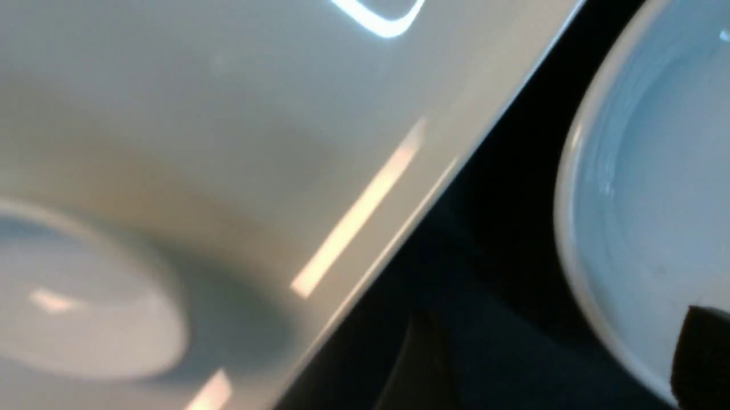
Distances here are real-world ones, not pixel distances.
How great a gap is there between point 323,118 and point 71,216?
0.227 feet

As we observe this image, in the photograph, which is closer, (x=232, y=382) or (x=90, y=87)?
(x=90, y=87)

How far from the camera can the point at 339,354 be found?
16.4 centimetres

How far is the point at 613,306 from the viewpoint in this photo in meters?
0.171

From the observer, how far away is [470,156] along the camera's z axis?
156mm

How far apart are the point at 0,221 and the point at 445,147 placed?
0.118m

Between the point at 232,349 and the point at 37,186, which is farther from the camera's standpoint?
the point at 232,349

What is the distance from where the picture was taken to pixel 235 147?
5.50 inches

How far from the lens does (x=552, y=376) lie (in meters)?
0.187

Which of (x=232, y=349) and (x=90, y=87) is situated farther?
(x=232, y=349)

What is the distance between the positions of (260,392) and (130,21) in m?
0.111

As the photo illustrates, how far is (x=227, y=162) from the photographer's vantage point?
0.459 ft

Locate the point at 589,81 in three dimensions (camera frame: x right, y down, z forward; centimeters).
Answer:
(6.5, -4.1, 15.9)

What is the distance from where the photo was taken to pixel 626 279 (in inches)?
6.94

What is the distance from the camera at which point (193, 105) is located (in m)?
0.135

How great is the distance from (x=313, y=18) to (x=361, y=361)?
4.12 inches

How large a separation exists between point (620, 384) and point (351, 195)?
12.9cm

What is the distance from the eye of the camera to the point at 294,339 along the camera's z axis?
0.521 feet

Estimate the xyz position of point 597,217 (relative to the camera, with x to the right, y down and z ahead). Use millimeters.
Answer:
(71, 1, 167)

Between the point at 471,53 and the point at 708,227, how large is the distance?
0.109 metres

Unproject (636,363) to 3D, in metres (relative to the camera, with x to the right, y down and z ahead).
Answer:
(0.085, 0.049, 0.170)
